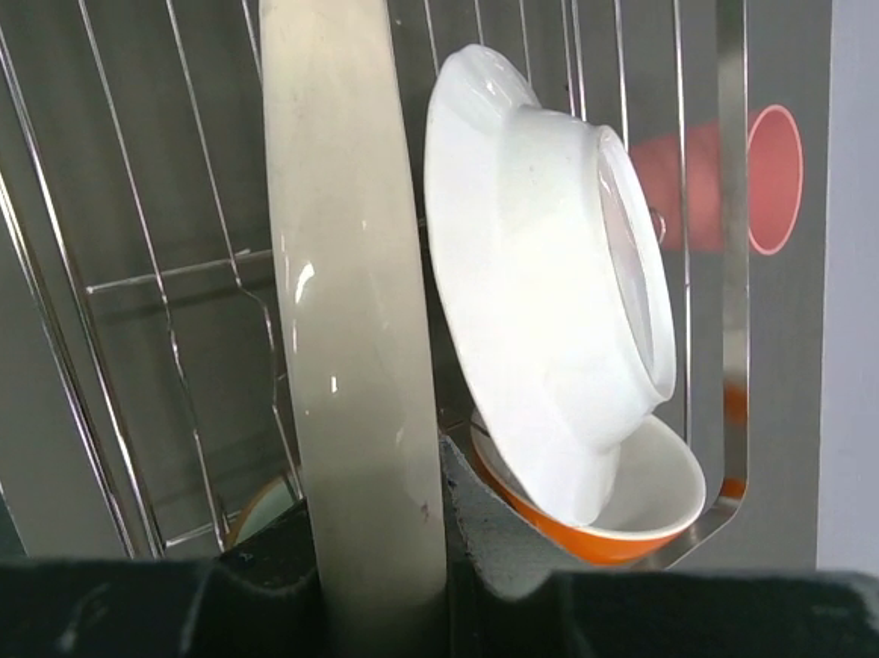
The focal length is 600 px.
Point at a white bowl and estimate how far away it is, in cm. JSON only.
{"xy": [546, 260], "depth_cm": 19.9}
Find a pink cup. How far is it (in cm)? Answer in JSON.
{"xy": [775, 152], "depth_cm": 33.5}
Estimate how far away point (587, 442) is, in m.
0.230
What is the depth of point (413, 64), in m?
0.305
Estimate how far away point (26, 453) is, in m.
0.233
